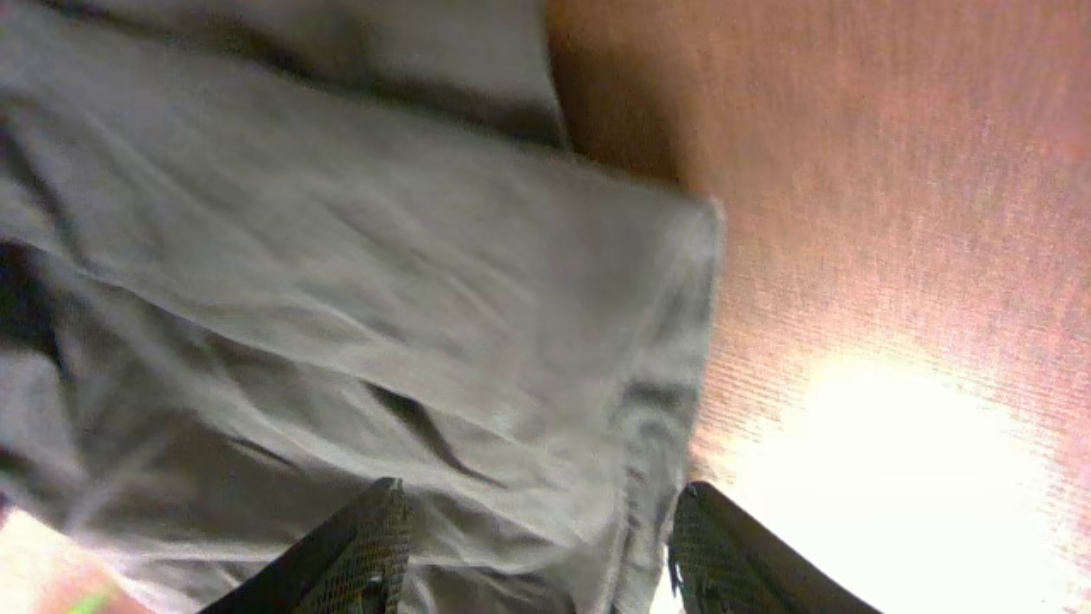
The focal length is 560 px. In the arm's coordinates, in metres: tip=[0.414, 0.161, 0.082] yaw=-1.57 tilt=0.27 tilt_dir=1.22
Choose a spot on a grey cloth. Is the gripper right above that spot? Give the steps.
Grey cloth: at (343, 290)
Going straight down, the gripper lands at: (613, 321)
Offset right in the image: about -0.088 m
Offset up in the image: about 0.008 m
Image right, in the arm's axes = (cos(yaw), sin(yaw)) = (cos(-1.57), sin(-1.57)) = (0.001, -1.000)
Image up, in the arm's axes = (-sin(yaw), cos(yaw)) = (1.000, 0.001)
Move = offset right * image right + offset up * image up = -0.088 * (0.001, -1.000) + 0.008 * (1.000, 0.001) = (0.008, 0.088) m
New position = tip + move = (0.414, 0.161) + (0.008, 0.088) = (0.422, 0.249) m
Length of the move = sqrt(0.008^2 + 0.088^2) = 0.088 m
Lined up (within 0.02 m)? 0.088 >= 0.02, so no
